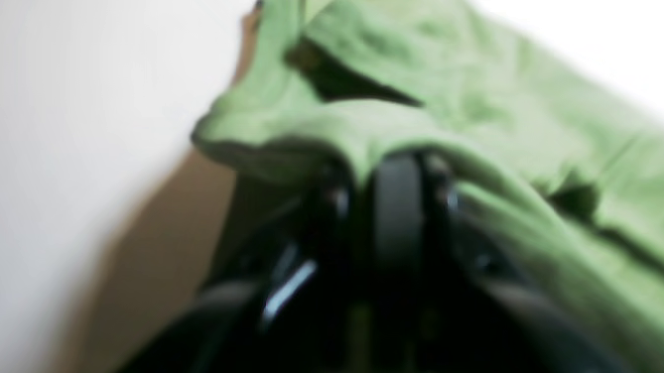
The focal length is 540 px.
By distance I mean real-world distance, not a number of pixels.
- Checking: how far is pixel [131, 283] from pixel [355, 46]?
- 151 millimeters
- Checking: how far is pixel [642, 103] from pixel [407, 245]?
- 347 millimeters
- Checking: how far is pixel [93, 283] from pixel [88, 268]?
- 7 millimeters
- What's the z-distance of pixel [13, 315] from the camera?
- Maybe 225 millimeters.
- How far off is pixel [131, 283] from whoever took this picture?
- Maybe 240 millimeters.
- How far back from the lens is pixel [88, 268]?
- That's 240 millimeters.
